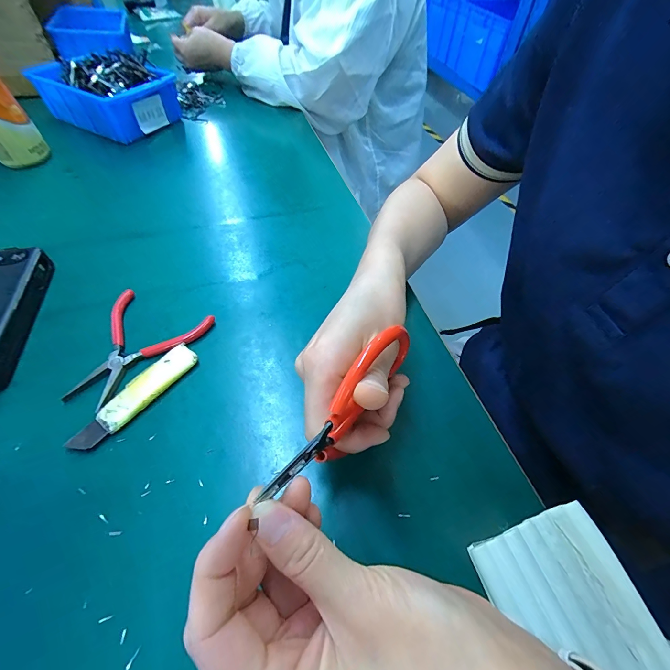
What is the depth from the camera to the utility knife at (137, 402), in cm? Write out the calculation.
Edges: (73, 450), (191, 349)
True size across the view: about 12.3 cm
Size in pixels = sqrt((191 - 73)^2 + (450 - 349)^2) = 155 px
Focal length: about 330 px
Depth = focal length * true size / size in pixels = 330 * 12.3 / 155 = 26.2 cm
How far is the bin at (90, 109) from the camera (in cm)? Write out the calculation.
Edges: (23, 75), (175, 81)
True size across the view: about 24.2 cm
Size in pixels = sqrt((175 - 23)^2 + (81 - 75)^2) = 152 px
Depth = focal length * true size / size in pixels = 330 * 24.2 / 152 = 52.5 cm
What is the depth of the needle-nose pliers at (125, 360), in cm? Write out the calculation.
Edges: (62, 400), (214, 317)
True size across the view: about 15.4 cm
Size in pixels = sqrt((214 - 62)^2 + (400 - 317)^2) = 173 px
Depth = focal length * true size / size in pixels = 330 * 15.4 / 173 = 29.4 cm
